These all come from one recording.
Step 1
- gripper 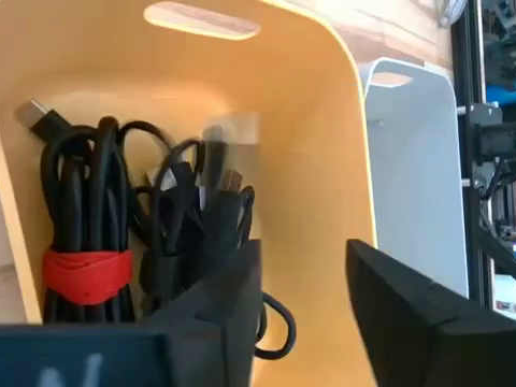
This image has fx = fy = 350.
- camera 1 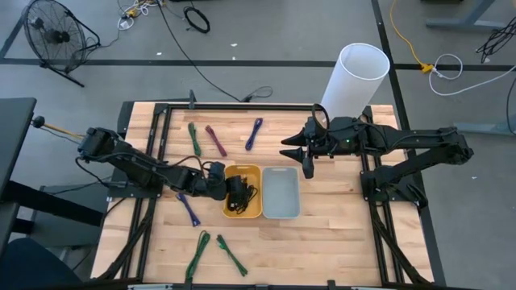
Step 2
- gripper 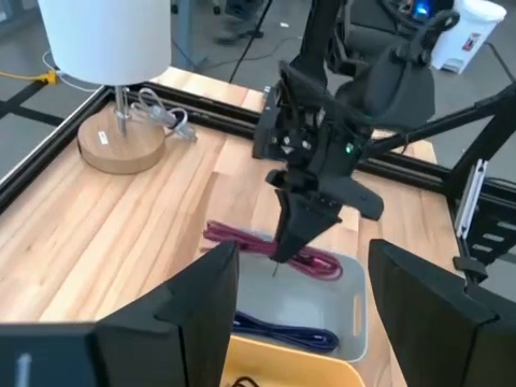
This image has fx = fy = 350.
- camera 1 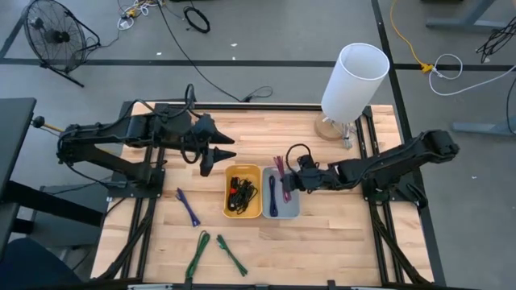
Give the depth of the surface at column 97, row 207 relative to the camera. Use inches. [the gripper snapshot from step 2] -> approx. 21.2 inches
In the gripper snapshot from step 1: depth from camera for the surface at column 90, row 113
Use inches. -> approx. 6.0 inches
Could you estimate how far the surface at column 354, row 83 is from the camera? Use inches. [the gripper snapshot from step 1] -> approx. 6.3 inches
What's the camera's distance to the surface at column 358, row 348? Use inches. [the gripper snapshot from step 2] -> approx. 15.5 inches
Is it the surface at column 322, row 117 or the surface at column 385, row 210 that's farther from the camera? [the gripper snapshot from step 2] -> the surface at column 385, row 210
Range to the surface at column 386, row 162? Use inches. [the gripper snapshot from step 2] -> approx. 28.8 inches
